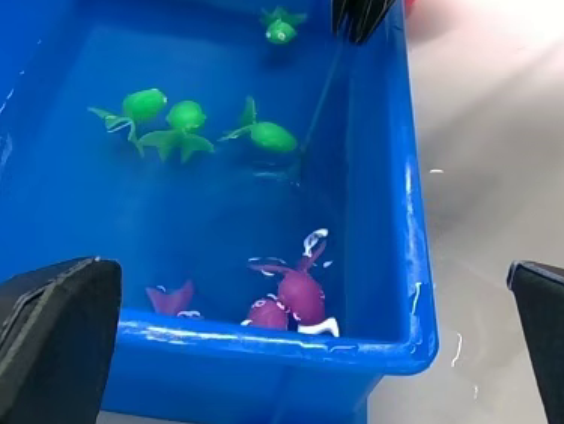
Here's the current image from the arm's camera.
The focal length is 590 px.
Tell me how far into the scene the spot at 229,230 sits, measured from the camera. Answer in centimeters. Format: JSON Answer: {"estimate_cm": 26.4}
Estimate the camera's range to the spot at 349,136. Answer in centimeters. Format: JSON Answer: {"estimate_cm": 30.8}
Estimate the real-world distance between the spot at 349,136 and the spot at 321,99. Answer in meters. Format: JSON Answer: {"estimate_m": 0.036}
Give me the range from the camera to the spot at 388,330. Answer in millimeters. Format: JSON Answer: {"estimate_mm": 186}
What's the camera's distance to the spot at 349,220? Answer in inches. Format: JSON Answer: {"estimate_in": 10.6}
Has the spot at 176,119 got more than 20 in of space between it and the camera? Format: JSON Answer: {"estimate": false}
